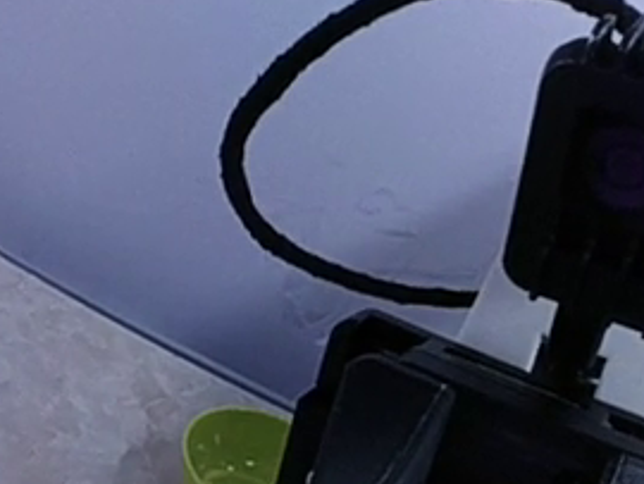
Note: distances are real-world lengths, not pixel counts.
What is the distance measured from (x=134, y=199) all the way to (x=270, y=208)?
0.411ft

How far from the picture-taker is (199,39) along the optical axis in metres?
0.678

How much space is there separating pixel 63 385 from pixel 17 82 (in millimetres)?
293

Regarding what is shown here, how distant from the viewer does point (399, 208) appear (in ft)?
2.275

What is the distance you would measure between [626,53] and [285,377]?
2.183ft

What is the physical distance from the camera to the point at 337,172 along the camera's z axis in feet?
2.275

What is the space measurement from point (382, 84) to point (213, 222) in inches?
7.54

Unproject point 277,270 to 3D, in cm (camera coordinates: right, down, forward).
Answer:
(-3.8, 2.5, 73.3)

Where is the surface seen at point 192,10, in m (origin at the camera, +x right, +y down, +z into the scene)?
(-0.110, -0.187, 0.671)

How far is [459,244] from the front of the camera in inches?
27.33

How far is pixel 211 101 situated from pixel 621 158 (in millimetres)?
588

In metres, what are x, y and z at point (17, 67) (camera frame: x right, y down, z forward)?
(-0.277, -0.152, 0.720)

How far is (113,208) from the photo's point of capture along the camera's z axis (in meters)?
0.745

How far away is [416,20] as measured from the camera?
639 mm

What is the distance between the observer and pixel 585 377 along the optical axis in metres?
0.172

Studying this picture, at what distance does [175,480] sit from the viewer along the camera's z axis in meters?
0.554

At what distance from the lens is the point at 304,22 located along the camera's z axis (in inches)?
25.86

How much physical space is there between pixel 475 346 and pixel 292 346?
1.888 feet
